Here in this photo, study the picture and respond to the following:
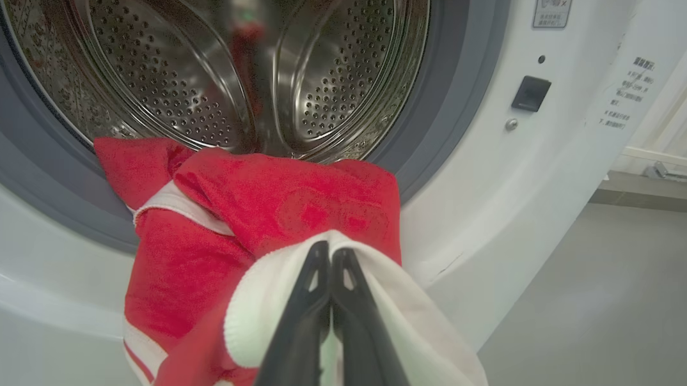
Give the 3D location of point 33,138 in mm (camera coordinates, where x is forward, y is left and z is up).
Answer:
(179, 193, 34)

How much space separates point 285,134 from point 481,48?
38.6 centimetres

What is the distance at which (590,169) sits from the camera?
24.8 centimetres

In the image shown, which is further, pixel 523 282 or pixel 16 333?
pixel 523 282

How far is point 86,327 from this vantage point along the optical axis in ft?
0.74

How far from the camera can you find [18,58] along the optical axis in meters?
0.18

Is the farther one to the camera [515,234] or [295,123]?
[295,123]

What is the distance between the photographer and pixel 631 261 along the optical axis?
0.96 metres

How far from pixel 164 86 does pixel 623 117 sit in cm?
53.7

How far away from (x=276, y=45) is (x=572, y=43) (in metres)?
0.38

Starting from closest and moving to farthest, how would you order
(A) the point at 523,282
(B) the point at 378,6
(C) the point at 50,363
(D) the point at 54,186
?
(D) the point at 54,186
(C) the point at 50,363
(A) the point at 523,282
(B) the point at 378,6

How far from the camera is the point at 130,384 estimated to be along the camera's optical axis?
27.1 centimetres

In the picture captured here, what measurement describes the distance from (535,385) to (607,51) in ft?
1.87

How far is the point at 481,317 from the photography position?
33.3 centimetres

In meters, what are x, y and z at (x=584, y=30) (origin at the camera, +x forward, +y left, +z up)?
(0.200, -0.154, 0.104)

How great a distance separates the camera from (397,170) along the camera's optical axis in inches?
9.48

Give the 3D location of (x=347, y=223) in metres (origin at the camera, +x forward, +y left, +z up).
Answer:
(0.211, -0.003, -0.021)

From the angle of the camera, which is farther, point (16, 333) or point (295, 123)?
point (295, 123)

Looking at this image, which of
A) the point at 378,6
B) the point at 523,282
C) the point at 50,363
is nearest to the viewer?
the point at 50,363

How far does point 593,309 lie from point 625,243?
1.504ft

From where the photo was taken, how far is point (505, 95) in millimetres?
216

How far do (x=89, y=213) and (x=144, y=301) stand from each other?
7.0 cm

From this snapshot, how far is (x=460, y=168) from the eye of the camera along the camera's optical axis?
242mm
